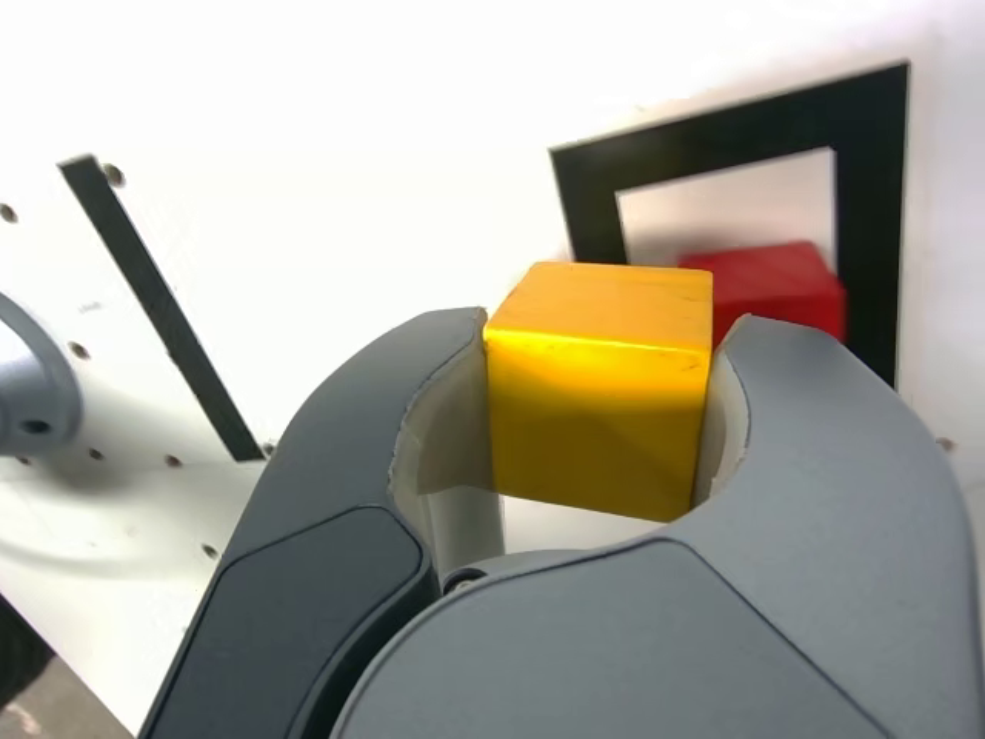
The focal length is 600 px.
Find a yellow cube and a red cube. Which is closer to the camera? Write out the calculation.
Yellow cube: at (605, 387), depth ≈ 10.3 cm
Red cube: at (770, 290), depth ≈ 16.0 cm
Comparison: 10.3 < 16.0
Answer: yellow cube
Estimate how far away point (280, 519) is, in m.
0.076
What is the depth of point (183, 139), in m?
0.217
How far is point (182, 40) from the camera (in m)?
0.199
